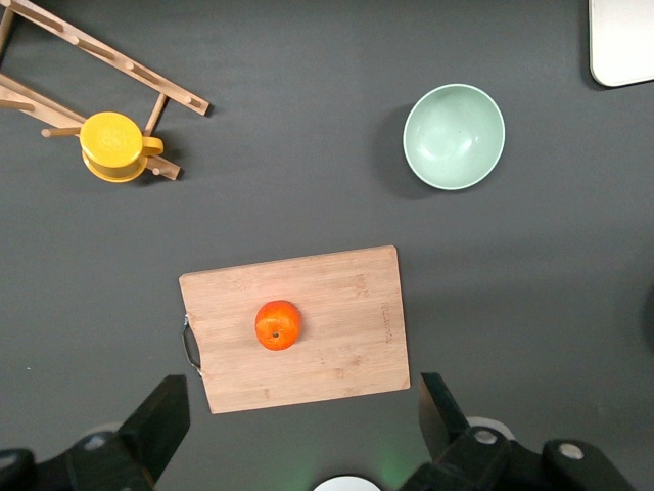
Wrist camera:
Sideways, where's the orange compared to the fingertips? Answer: My estimate is 6.4 centimeters to the left.
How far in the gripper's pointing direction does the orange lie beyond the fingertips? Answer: Close to 38.6 centimeters.
